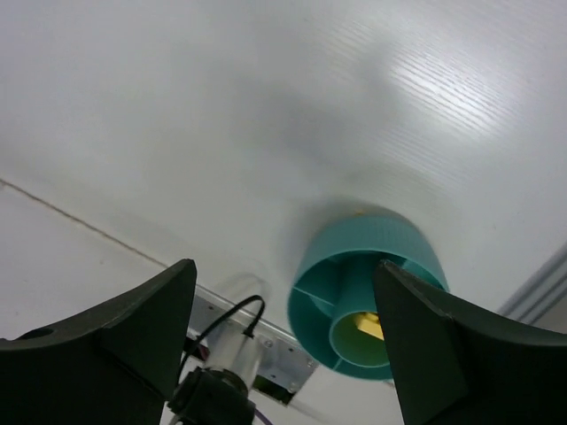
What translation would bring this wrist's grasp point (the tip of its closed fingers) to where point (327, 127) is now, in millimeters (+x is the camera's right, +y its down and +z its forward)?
(40, -110, 196)

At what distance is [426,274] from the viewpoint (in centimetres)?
31.7

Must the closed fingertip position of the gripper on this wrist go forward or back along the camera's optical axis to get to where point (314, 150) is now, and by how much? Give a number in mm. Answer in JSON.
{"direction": "forward", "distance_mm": 208}

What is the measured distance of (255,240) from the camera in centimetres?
41.5

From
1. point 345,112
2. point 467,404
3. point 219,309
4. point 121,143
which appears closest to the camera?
point 467,404

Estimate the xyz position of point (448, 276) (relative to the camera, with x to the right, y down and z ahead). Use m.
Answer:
(0.174, 0.065, 0.380)

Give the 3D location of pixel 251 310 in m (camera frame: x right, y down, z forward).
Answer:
(-0.051, 0.123, 0.460)

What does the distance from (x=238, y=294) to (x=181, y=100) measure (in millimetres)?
245

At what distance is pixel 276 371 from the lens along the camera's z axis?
453 millimetres

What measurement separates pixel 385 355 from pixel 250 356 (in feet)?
0.623

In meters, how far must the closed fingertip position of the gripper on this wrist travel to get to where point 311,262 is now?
0.159

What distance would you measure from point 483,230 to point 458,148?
9.1 cm

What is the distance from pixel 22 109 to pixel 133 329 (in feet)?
1.495

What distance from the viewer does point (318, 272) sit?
0.348 meters

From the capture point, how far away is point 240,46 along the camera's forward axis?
33.2 centimetres

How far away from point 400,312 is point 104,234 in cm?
44.9

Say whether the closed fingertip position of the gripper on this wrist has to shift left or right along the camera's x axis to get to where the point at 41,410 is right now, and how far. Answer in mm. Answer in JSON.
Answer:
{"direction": "left", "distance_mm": 39}

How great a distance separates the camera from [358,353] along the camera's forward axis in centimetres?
31.0

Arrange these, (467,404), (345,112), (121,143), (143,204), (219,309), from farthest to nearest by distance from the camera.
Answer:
1. (219,309)
2. (143,204)
3. (121,143)
4. (345,112)
5. (467,404)

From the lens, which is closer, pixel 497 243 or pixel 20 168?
pixel 497 243

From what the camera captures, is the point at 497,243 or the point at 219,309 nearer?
the point at 497,243

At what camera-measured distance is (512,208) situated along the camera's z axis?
1.104 ft

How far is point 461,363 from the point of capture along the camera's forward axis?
0.074 metres

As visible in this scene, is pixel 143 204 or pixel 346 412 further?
pixel 346 412

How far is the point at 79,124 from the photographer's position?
0.404 m

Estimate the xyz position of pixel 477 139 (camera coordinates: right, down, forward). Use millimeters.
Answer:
(173, -72, 319)

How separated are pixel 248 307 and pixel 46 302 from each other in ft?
1.099
